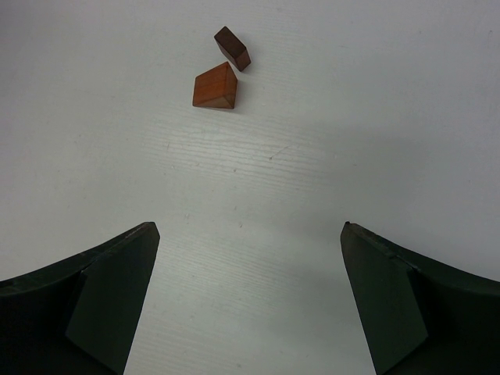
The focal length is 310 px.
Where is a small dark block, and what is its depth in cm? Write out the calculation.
Pixel: (232, 47)
Edge pixels: (217, 32), (248, 65)
Size in the image = √((248 − 217)² + (65 − 32)²) = 45 px
Real size ≈ 3.9 cm
Depth = focal length × real size ÷ size in the image = 310 × 3.9 ÷ 45 = 26.9 cm
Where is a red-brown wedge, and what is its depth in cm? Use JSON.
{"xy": [216, 87], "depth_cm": 26.3}
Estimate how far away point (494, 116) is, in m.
0.256
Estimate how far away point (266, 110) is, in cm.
28.6
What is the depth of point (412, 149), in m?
0.265
